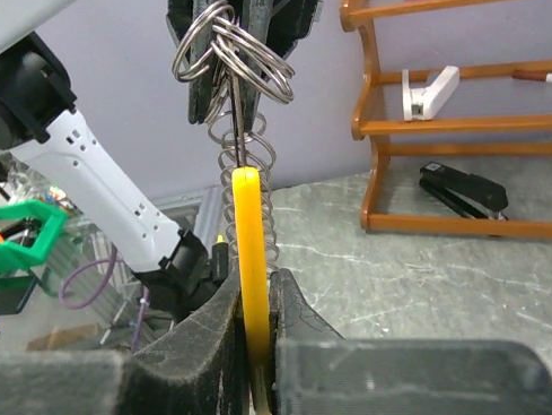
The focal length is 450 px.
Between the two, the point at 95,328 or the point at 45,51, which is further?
the point at 95,328

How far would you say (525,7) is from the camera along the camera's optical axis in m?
0.597

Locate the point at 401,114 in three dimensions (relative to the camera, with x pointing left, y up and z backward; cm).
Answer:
(-17.9, 13.2, -63.3)

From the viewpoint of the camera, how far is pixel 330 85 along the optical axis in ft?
2.330

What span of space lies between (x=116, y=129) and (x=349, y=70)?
0.423m

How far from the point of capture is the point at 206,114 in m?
0.138

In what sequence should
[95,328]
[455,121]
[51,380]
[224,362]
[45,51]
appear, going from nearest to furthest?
1. [51,380]
2. [224,362]
3. [45,51]
4. [455,121]
5. [95,328]

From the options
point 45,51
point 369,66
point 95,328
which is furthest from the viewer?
point 95,328

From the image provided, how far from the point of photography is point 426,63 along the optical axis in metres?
0.662

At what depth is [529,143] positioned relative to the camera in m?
0.679

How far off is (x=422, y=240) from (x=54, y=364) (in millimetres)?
641

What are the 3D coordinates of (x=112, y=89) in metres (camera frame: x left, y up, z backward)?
(0.275, 0.197, -0.753)

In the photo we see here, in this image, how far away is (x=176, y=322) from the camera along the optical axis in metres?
0.594

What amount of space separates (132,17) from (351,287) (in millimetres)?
510

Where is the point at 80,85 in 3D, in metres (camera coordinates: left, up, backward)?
(0.328, 0.204, -0.753)

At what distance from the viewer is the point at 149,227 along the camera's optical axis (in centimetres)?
51.2

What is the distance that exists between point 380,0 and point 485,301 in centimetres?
40.8

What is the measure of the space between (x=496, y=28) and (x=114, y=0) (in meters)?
0.548

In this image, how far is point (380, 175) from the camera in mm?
721

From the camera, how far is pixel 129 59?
0.715m

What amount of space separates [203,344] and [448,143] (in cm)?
73.1

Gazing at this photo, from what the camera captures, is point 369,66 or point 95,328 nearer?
point 369,66

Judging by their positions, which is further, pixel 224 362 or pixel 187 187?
pixel 187 187
